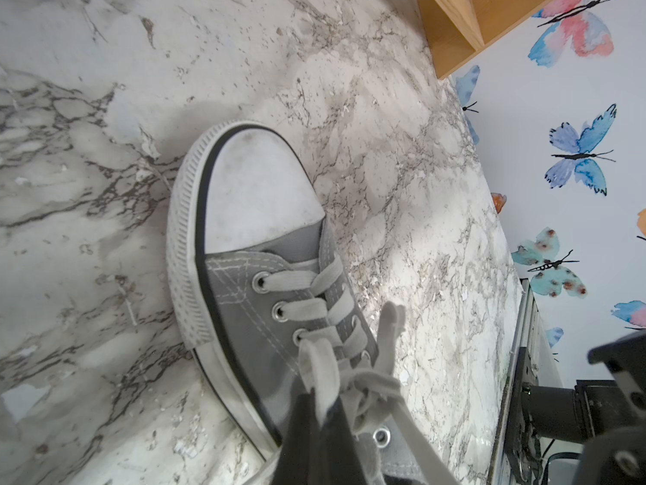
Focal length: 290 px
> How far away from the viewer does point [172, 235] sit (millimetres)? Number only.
117
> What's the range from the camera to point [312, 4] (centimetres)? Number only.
26.5
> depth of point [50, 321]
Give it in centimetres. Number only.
10.1
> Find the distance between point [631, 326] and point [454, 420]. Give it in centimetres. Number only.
54.3
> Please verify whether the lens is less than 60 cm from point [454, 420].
Yes.
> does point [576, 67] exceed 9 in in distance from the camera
Yes.
